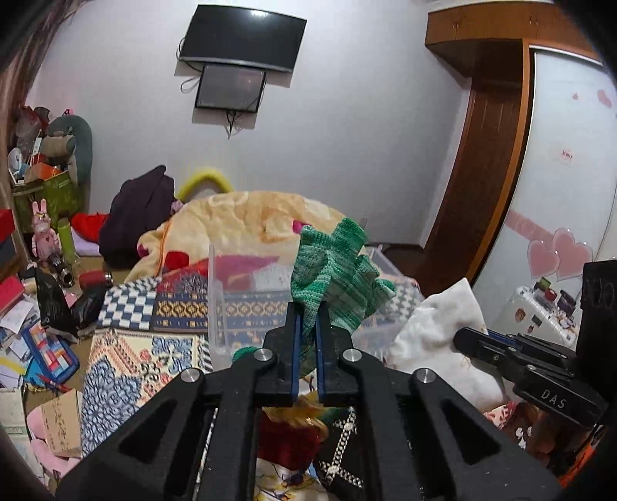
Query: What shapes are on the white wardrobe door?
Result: Pink hearts
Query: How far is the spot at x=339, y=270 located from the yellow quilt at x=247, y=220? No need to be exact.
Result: about 0.7m
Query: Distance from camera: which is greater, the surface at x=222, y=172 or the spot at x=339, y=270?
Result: the surface at x=222, y=172
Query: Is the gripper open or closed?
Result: The gripper is mostly closed, pinching something between its fingers.
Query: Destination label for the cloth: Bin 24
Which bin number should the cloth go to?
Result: The cloth should go to bin 24.
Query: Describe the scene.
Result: A robot gripper holds a green and white cloth above a clear plastic container in a cluttered bedroom. A second arm on the right is beside a white cloth, and a patterned bed cover lies beneath. Dark screens hang on the pale wall behind, with a wardrobe on the right.
